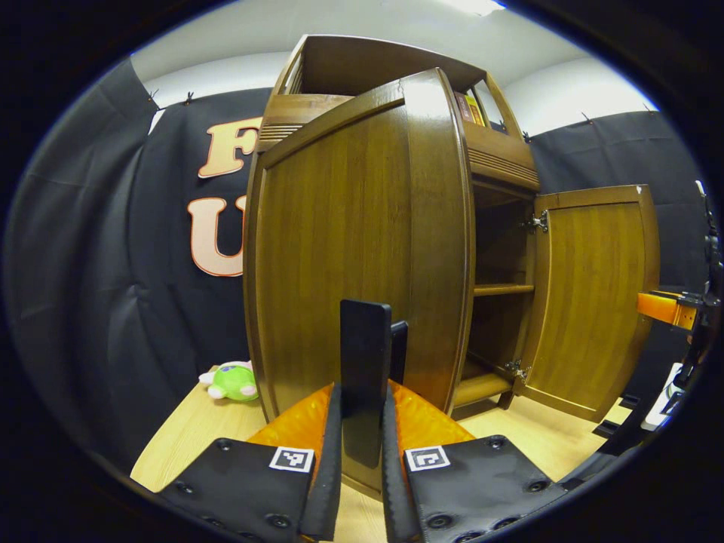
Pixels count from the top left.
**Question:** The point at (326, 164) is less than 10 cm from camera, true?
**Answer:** No

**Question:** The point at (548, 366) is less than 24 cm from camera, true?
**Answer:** No

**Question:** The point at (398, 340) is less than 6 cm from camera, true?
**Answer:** No

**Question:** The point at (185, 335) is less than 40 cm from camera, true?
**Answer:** No

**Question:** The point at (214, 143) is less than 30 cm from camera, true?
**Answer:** No

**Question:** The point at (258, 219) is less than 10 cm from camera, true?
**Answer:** No

